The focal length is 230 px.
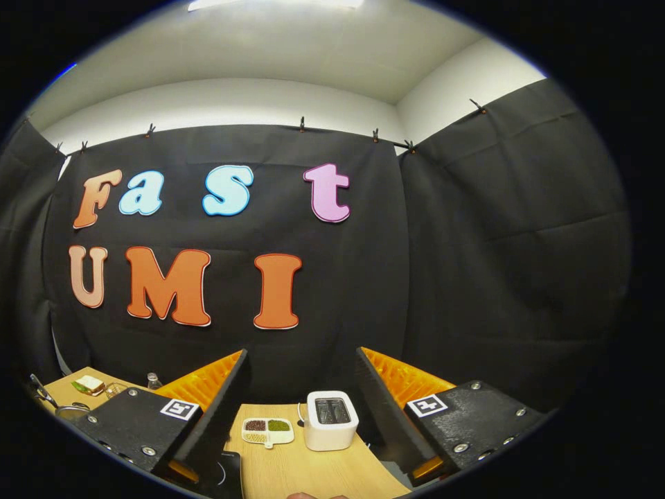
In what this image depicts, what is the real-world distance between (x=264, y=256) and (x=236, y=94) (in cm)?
175.6

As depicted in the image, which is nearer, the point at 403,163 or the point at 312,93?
the point at 403,163

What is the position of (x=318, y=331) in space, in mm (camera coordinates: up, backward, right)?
(-298, -662, -39)

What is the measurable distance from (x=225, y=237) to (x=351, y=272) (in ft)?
1.387

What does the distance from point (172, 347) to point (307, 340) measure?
0.454 m

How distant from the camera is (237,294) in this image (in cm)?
60.4

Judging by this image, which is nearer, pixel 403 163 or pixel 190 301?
pixel 190 301

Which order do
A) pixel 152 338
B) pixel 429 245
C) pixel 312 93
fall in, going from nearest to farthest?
pixel 152 338
pixel 429 245
pixel 312 93

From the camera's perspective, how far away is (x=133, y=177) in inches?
21.50

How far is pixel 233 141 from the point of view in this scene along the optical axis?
69.9 centimetres

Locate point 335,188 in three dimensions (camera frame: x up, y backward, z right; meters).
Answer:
(0.243, -0.758, 0.016)

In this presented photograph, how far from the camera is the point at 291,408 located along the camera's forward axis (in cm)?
58.3

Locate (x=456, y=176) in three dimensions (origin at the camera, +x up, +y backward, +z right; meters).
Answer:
(0.293, -0.664, 0.457)

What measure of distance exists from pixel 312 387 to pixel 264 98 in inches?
85.59

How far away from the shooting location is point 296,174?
0.730 m

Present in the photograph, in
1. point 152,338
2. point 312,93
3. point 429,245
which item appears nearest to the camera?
point 152,338

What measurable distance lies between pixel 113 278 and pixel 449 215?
120.0 centimetres

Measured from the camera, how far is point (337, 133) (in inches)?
33.09

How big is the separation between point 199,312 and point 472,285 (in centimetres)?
85.0

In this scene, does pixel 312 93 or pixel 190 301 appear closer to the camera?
pixel 190 301

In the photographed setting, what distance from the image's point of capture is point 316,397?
0.481 metres

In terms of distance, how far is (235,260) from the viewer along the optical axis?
0.614m

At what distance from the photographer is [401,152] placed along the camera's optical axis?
93.4 cm
